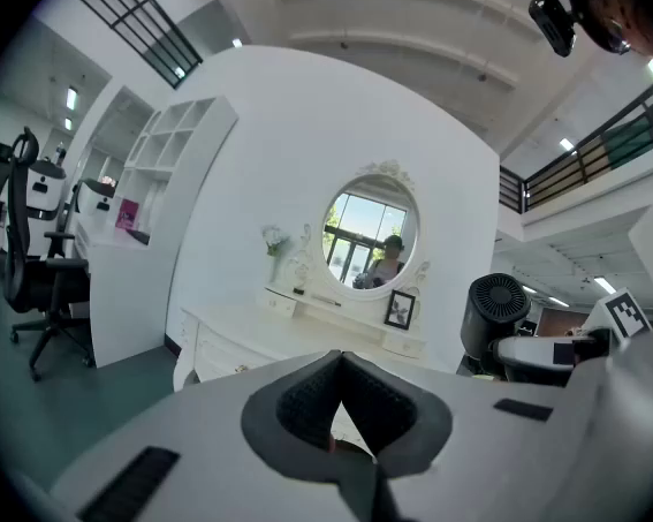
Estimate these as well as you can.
What's the camera depth reading for the table at x=257, y=325?
1) 51.7 cm 2) 86.9 cm
1
Checking: how far is the spot at x=179, y=307 from my camera right now?
1) 11.6 cm 2) 49.3 cm 3) 23.9 cm 4) 101.8 cm
4
distance camera the spot at x=477, y=160
1) 73.0 cm 2) 47.6 cm
1
How far from the table at x=257, y=325 is the spot at x=179, y=307?
1) 182.7 cm 2) 342.8 cm 3) 97.4 cm 4) 51.9 cm
3
